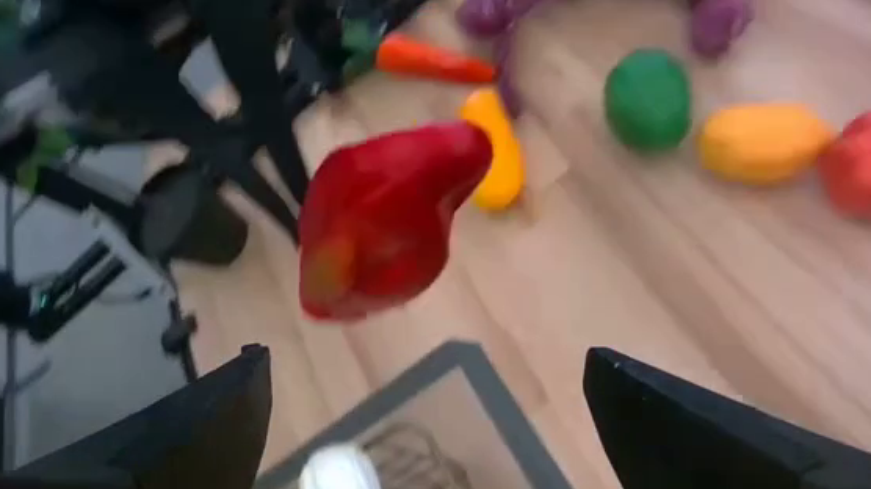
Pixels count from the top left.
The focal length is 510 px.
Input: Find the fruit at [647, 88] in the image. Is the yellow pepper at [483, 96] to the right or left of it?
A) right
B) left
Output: B)
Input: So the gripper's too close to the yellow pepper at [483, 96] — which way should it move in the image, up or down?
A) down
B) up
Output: A)
